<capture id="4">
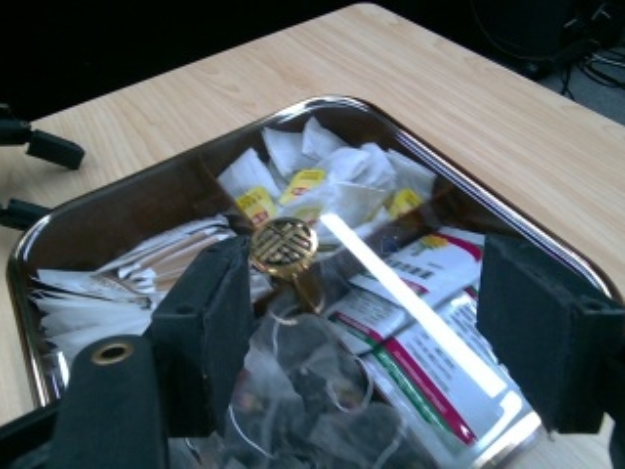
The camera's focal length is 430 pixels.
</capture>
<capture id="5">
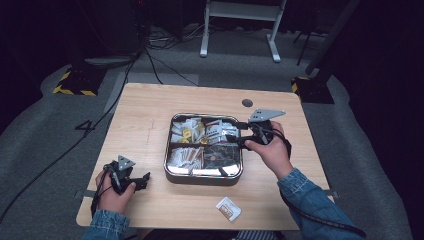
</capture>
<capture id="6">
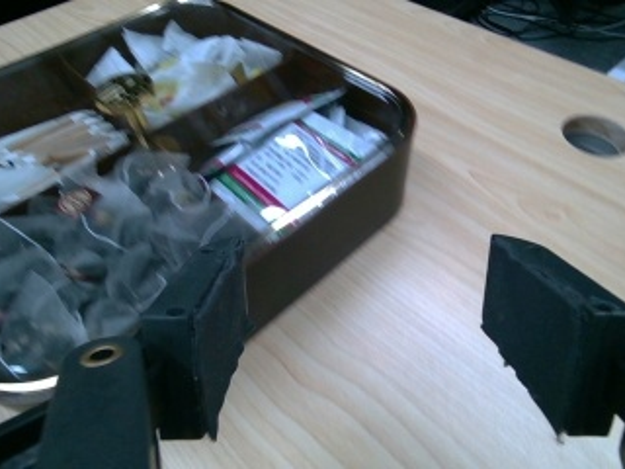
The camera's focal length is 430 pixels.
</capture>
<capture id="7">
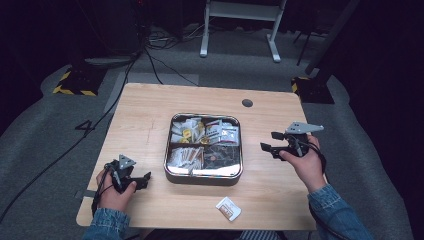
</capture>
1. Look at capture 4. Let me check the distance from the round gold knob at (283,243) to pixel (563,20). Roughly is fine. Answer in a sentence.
A string stretched from the round gold knob at (283,243) to pixel (563,20) would measure 1617 millimeters.
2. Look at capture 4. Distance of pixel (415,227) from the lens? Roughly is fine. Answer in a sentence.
Pixel (415,227) is at a depth of 268 millimeters.
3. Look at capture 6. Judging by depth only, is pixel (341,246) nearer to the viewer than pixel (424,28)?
Yep.
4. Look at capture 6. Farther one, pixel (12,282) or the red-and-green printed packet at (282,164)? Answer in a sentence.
Of pixel (12,282) and the red-and-green printed packet at (282,164), the camera is farther from the red-and-green printed packet at (282,164).
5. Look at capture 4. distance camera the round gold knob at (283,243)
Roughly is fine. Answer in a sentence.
Looking through the camera, the round gold knob at (283,243) is about 207 millimeters away.
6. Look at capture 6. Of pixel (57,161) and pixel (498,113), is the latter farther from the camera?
Yep.
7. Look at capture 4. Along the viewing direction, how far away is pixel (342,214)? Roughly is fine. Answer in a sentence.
Seen from the camera, pixel (342,214) lies at a depth of 269 millimeters.
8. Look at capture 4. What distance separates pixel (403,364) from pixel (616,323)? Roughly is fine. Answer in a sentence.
The actual distance between pixel (403,364) and pixel (616,323) is close to 144 millimeters.
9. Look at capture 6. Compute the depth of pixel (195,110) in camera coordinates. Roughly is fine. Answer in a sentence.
The distance between the lens and pixel (195,110) is 277 millimeters.
